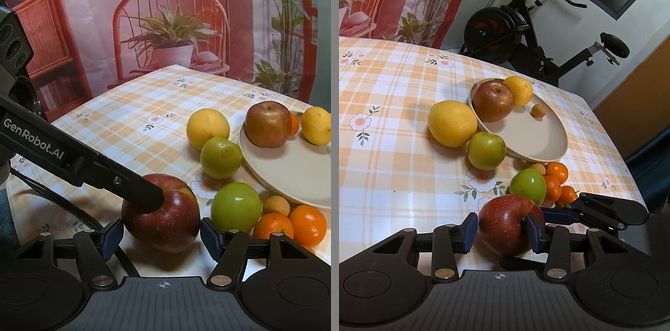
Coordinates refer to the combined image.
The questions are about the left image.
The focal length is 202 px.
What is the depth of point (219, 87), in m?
0.43
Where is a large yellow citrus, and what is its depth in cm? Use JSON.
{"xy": [207, 132], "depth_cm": 22.9}
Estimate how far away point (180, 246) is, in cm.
12.9
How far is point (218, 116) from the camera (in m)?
0.23
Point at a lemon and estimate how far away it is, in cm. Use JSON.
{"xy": [318, 125], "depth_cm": 20.6}
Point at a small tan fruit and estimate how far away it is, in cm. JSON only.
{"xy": [276, 206], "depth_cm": 16.4}
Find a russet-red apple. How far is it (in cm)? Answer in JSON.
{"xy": [268, 123], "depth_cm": 21.2}
